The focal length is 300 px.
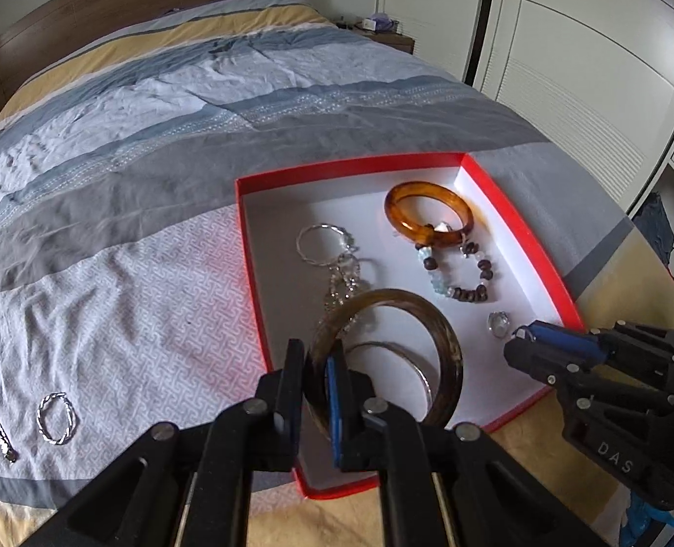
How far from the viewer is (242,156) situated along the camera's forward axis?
28.3 cm

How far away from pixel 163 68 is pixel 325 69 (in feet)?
1.439

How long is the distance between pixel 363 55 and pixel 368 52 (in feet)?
0.110

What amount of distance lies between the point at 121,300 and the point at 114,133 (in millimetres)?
345

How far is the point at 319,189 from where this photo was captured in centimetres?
23.2

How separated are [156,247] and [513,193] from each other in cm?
34.8

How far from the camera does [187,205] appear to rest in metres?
0.239

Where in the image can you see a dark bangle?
(446,356)

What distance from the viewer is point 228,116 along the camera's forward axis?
0.345 meters

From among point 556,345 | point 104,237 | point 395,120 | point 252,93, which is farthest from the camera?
point 252,93

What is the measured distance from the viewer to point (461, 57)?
3.514 feet

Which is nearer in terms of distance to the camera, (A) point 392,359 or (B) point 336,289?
(A) point 392,359

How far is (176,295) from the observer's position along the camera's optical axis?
18.9 centimetres

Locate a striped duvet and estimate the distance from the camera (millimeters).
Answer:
(123,194), 247 millimeters

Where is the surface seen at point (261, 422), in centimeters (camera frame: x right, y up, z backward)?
(-1.9, -3.9, -6.9)

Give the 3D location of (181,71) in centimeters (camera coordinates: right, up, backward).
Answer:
(-34.7, 46.6, -50.4)

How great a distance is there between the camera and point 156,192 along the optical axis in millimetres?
249

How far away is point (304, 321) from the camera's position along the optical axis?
0.186 metres

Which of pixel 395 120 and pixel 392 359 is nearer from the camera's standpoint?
pixel 392 359
